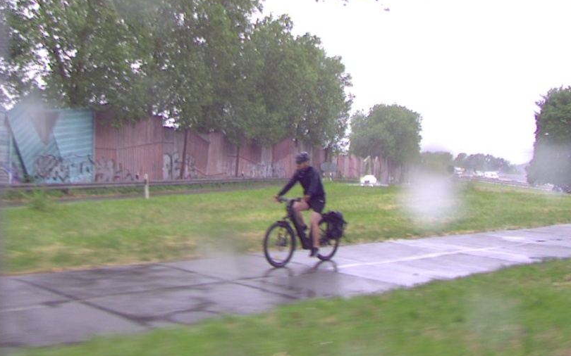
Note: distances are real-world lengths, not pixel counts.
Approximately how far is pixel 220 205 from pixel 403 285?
18.3 m

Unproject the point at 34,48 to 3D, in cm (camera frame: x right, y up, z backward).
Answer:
(-1272, 631, -3418)

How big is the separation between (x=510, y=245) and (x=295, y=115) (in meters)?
64.0

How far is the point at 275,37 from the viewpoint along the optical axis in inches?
2572

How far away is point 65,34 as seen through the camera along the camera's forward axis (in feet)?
119

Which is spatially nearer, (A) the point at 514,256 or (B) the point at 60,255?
(B) the point at 60,255

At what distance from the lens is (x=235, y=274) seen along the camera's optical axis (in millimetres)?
10146

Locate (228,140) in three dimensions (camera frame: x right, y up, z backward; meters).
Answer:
(-5.13, 3.21, -61.60)

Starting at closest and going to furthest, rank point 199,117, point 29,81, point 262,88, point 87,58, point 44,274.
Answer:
point 44,274 → point 87,58 → point 29,81 → point 199,117 → point 262,88

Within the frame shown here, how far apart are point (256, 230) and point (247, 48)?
4419cm

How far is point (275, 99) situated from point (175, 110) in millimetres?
20096

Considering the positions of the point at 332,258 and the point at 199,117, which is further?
the point at 199,117

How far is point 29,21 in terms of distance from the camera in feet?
113

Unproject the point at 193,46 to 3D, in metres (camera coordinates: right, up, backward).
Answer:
(-6.46, 8.81, -48.32)

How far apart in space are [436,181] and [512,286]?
38.8 m

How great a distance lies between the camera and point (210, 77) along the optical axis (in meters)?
50.2

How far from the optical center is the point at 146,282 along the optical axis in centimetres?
903

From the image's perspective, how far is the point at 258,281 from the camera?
31.8 ft

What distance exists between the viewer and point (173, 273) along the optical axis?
9748 millimetres

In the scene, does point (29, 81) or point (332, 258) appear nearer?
point (332, 258)

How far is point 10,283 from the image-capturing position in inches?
336

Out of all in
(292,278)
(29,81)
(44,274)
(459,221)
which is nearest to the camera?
(44,274)

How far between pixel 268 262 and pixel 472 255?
4199mm
